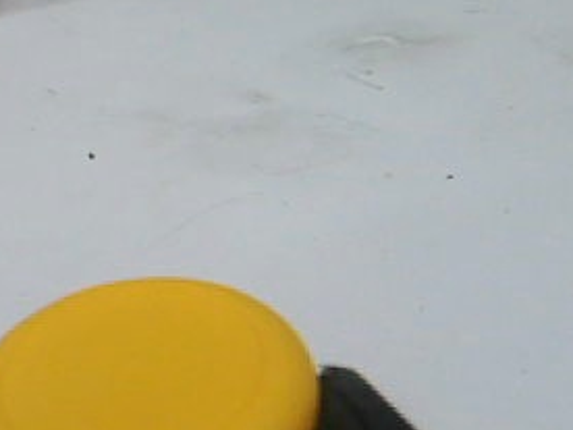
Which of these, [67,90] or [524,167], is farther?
[67,90]

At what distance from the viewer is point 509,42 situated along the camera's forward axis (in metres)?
0.291

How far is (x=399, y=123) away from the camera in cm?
26.3

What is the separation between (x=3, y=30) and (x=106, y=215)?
9.2cm

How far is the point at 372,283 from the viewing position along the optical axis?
8.67 inches

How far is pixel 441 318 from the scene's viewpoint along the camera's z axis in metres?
0.214

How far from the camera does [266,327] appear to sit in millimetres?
116

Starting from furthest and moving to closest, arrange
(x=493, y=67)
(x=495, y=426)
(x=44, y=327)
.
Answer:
(x=493, y=67) → (x=495, y=426) → (x=44, y=327)

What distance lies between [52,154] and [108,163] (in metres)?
0.015

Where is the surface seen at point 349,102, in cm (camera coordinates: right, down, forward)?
(1.6, -2.9, 27.0)

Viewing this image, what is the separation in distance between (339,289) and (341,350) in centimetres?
1.7

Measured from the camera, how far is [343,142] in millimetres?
257

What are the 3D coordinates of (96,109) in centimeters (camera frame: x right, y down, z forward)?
(-5.0, -2.8, 26.6)

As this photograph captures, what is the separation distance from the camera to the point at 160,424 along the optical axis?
0.101 metres

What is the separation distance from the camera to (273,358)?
0.366 ft

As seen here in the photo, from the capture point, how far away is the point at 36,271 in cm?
22.0

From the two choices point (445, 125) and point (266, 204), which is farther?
point (445, 125)

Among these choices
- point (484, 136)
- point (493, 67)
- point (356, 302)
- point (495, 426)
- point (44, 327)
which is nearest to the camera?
point (44, 327)

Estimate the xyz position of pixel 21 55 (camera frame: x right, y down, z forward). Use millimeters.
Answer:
(-75, -46, 284)

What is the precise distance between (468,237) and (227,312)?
0.404ft

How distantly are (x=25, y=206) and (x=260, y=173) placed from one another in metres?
0.057

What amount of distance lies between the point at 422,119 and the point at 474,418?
0.093 m

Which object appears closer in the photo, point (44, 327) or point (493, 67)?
point (44, 327)
